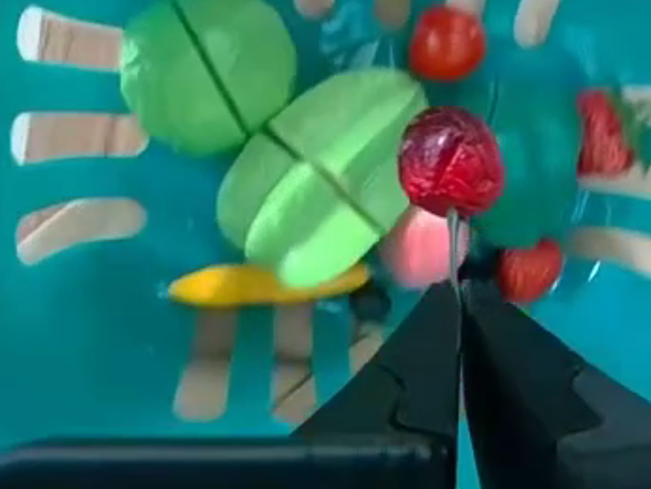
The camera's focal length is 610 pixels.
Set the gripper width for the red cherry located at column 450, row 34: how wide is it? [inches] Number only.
1.0
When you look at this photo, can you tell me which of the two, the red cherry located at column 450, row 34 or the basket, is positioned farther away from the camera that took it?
red cherry
